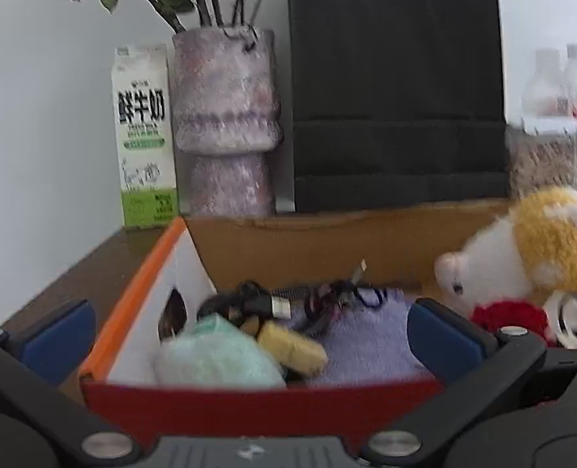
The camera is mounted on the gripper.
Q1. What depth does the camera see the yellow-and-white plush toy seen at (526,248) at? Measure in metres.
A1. 0.281 m

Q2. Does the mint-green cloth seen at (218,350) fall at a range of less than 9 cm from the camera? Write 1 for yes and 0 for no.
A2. 0

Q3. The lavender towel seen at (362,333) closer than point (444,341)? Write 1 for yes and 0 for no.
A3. 0

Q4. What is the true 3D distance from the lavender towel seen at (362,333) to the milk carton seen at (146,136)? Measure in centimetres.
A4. 42.1 cm

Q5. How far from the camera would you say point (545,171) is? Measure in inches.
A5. 21.8 in

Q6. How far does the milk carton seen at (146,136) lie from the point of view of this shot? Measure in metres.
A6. 0.583 m

